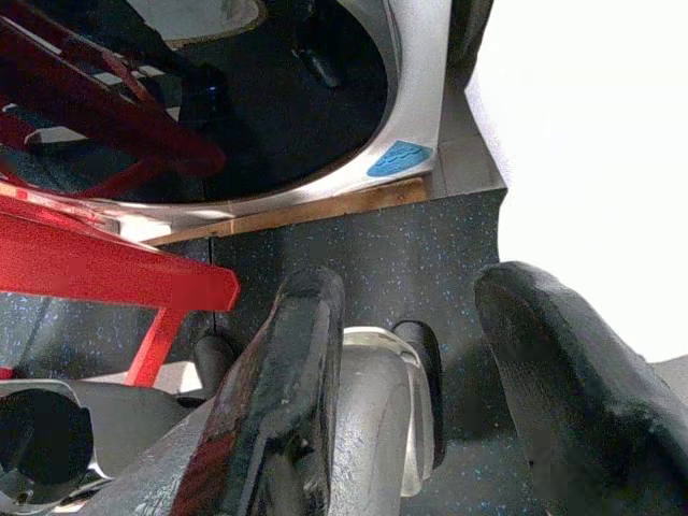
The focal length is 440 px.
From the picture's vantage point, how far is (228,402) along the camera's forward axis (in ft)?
0.20

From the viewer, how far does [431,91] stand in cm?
44.9

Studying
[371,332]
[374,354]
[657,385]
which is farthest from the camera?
[371,332]

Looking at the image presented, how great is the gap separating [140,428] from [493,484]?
44.2cm

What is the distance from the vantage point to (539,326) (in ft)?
0.23

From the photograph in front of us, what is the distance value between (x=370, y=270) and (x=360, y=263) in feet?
0.06

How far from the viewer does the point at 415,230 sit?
637mm

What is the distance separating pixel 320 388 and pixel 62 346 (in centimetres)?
83.2

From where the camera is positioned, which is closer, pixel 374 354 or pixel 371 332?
pixel 374 354

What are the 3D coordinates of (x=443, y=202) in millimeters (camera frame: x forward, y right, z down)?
(622, 141, -72)

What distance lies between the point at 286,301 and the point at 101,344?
77.0cm

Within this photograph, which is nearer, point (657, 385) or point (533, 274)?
point (657, 385)

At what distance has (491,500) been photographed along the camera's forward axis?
561 mm

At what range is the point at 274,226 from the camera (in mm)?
716

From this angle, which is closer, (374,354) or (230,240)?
(374,354)

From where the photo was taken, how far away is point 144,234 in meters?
0.73

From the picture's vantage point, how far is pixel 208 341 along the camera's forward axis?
655 millimetres

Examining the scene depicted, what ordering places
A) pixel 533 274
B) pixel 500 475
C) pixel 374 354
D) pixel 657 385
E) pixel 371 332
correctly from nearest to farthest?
pixel 657 385, pixel 533 274, pixel 374 354, pixel 371 332, pixel 500 475

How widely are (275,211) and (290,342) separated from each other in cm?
67.1

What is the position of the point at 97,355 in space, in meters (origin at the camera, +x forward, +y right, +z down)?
(0.719, -0.411, 0.169)

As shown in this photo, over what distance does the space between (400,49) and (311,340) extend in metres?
0.36

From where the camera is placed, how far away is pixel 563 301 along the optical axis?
0.236 ft

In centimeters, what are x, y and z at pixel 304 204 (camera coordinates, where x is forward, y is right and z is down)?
(71.7, -6.6, -8.0)
